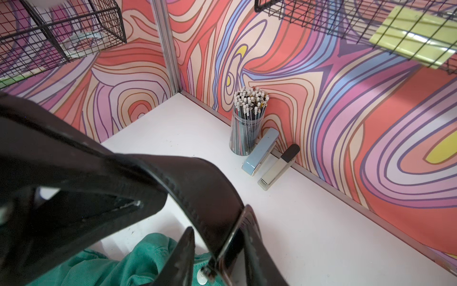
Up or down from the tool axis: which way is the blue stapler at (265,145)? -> To aim directly at the blue stapler at (265,145), the end effector must shift, in its own frame, down.
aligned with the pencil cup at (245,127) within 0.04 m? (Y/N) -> N
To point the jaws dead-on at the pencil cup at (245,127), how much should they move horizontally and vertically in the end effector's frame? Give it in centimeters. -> The alignment correction needed for the pencil cup at (245,127) in gripper coordinates is 6.2 cm right and 7.0 cm down.
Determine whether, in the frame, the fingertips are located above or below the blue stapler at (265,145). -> In the frame, the fingertips are below the blue stapler at (265,145).
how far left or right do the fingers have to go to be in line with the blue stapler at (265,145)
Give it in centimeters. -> Roughly 12.9 cm right for the blue stapler at (265,145).
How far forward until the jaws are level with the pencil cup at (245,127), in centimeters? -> 33.9 cm ahead.
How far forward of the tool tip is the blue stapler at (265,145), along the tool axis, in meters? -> The blue stapler at (265,145): 0.358 m.
